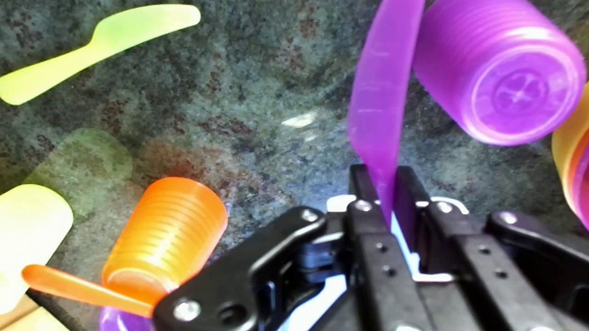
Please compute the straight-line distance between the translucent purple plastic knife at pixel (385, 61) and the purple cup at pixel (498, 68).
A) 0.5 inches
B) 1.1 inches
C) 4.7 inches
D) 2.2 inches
D
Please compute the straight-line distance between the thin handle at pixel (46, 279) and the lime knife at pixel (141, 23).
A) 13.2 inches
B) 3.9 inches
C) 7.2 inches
C
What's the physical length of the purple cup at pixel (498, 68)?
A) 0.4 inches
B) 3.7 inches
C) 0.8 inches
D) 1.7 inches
B
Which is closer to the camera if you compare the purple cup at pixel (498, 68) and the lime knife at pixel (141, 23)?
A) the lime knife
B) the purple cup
B
